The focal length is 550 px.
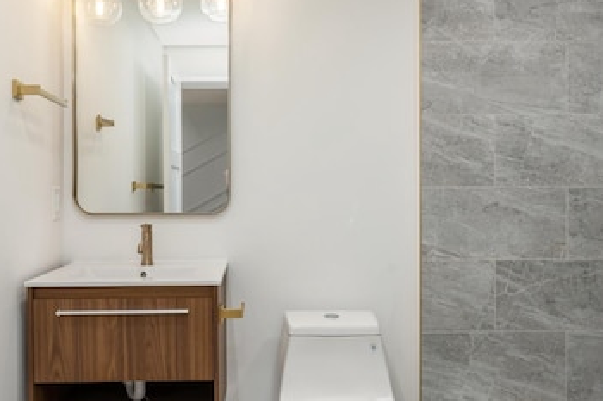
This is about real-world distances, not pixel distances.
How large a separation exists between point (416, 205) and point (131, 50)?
1.39m

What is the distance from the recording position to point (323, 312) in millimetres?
2279

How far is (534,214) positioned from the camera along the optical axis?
242 cm

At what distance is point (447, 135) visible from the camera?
2378 millimetres

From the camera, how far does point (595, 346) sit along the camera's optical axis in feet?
8.02

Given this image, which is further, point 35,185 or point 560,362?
point 560,362

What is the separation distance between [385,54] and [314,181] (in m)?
0.63

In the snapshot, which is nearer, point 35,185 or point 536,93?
point 35,185

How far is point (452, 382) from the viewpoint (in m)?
2.40

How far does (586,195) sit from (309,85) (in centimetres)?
128

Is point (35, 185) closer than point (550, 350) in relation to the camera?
Yes

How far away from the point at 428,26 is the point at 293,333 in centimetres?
140

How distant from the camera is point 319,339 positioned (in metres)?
2.12

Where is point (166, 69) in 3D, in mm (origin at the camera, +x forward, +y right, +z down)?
(2287, -580, -559)

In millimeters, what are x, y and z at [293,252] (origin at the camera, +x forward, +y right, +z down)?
(2355, -38, 221)

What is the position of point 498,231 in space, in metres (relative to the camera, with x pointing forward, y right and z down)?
(2.41, 0.84, 0.13)

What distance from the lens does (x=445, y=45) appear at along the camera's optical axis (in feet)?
7.79

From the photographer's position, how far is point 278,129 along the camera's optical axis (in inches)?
92.1

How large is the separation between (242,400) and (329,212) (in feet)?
2.91

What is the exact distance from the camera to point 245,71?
2317 mm

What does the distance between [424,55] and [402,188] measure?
58cm
